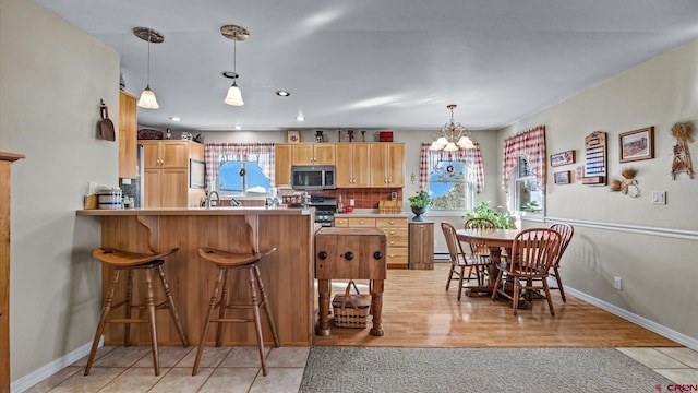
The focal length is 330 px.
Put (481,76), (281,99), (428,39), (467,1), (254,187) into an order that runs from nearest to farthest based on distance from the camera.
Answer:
1. (467,1)
2. (428,39)
3. (481,76)
4. (281,99)
5. (254,187)

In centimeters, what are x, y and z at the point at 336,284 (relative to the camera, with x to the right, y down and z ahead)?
(-16, 114, 429)

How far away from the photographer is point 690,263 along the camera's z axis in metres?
2.55

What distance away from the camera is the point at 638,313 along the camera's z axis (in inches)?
118

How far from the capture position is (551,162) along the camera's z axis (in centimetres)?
437

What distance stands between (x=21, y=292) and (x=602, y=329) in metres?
4.28

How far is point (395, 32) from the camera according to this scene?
2.45 metres

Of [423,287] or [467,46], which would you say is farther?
[423,287]

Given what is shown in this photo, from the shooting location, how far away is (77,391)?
1.95 metres

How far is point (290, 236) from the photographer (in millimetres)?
2508

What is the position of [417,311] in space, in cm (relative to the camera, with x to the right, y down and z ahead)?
(68, 115, 331)

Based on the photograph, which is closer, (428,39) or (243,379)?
(243,379)

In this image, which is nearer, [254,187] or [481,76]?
[481,76]

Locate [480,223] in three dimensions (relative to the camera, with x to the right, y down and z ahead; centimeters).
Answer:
(188, 38, 475)

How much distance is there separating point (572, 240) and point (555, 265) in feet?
2.87

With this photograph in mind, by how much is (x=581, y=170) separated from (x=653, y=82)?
1142 mm

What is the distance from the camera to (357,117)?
16.5 feet

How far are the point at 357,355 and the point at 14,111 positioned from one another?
2.64 metres

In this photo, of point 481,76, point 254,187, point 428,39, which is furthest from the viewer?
point 254,187

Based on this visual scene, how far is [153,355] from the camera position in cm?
215

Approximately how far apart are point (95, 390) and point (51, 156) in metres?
1.48

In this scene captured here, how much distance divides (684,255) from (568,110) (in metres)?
2.06

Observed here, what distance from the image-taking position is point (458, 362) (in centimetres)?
228
